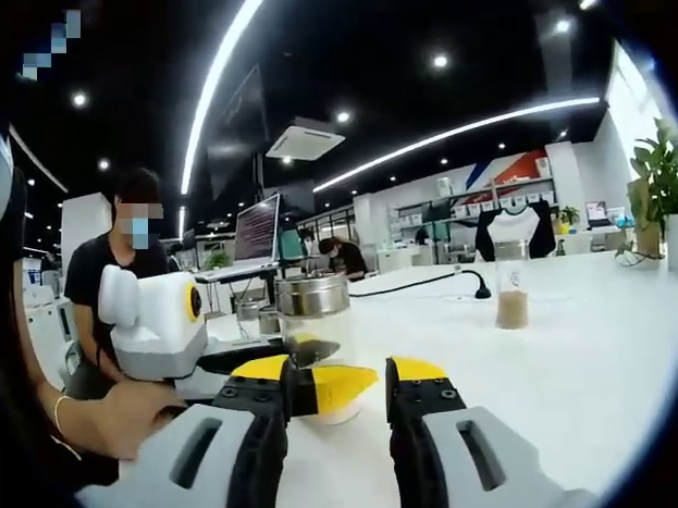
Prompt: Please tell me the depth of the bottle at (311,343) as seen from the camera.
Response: Approximately 143 millimeters

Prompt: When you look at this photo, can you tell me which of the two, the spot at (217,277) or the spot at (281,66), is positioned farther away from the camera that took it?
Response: The spot at (281,66)

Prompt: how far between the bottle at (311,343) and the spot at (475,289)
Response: Approximately 492 millimeters

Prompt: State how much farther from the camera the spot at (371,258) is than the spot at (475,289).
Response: Approximately 2336 millimeters

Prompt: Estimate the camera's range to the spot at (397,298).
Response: Approximately 556 millimeters

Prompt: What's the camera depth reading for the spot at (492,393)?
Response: Approximately 138 millimeters

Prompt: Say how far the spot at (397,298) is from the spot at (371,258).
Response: Approximately 2282 millimeters

